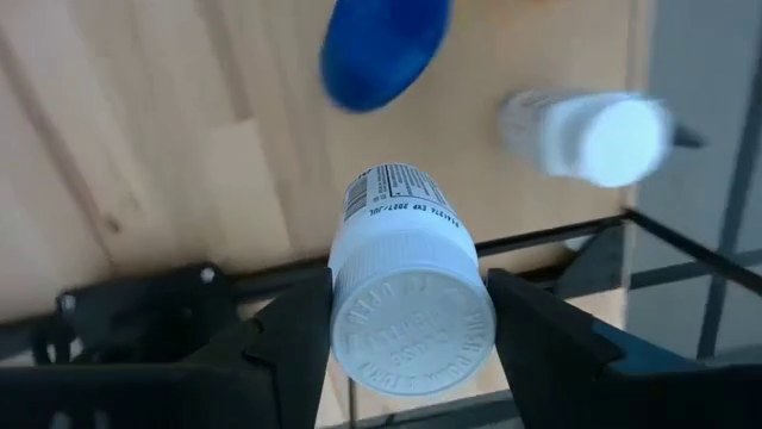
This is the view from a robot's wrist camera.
the white ribbed cap at (413,311) width across: 4.0 cm
